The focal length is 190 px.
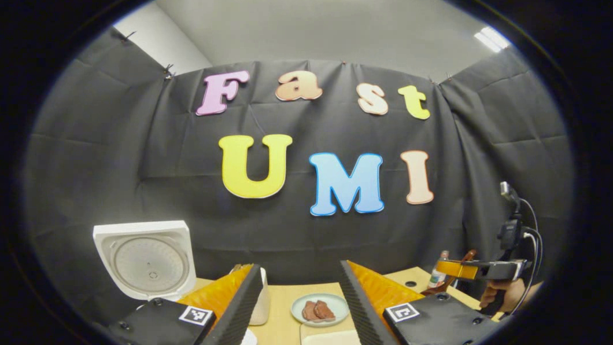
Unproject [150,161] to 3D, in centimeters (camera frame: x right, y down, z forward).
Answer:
(-85.8, -8.9, 75.4)

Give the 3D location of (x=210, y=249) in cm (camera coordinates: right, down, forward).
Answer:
(-46.7, 42.1, 74.1)

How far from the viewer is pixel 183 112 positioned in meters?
0.85

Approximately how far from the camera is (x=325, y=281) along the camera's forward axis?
0.79 meters

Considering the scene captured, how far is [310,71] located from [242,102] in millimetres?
435

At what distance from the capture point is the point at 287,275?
2.558ft

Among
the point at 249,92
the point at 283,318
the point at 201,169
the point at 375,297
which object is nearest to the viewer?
the point at 375,297

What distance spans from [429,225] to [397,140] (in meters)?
0.55

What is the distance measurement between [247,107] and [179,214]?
0.72 meters

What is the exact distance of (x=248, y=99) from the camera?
0.89 meters

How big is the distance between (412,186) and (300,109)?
0.72m

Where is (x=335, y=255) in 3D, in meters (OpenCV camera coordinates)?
(0.149, 0.458, 0.812)

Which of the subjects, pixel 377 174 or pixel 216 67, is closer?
pixel 377 174

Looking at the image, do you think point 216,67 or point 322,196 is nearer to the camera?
point 322,196

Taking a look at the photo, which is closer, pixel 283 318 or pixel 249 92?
pixel 283 318

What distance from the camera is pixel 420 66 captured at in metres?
1.78

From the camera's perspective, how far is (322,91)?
897 millimetres

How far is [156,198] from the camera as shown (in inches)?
28.63

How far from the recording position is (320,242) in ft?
2.67

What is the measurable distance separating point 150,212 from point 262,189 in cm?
66.2

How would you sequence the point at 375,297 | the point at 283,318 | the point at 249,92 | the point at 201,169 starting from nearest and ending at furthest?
the point at 375,297
the point at 283,318
the point at 201,169
the point at 249,92

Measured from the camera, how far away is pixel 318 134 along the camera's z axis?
0.87 m

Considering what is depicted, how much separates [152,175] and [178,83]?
2.357 feet
